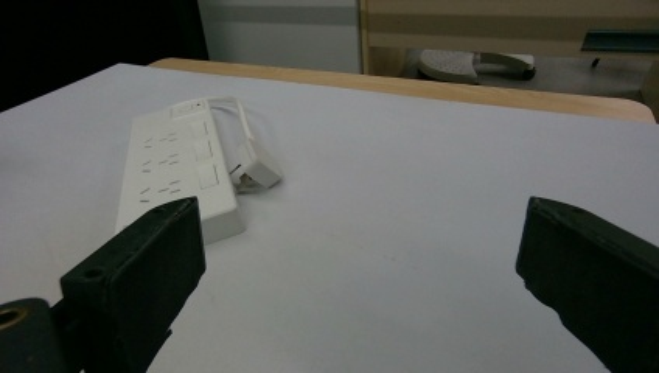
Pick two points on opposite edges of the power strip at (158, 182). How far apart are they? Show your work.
True size ≈ 8.6 cm
Edges: (121, 193), (226, 164)
Apparent size = √((226 - 121)² + (193 - 164)²) = 109 px
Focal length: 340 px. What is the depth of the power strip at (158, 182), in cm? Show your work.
Distance from the camera = focal length · true size / apparent size = 340 · 8.6 / 109 = 26.8 cm
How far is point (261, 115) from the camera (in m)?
0.403
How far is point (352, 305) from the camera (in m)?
0.199
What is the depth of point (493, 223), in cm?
23.6
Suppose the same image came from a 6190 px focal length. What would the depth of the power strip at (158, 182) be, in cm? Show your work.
Distance from the camera = focal length · true size / apparent size = 6190 · 8.6 / 109 = 488.4 cm
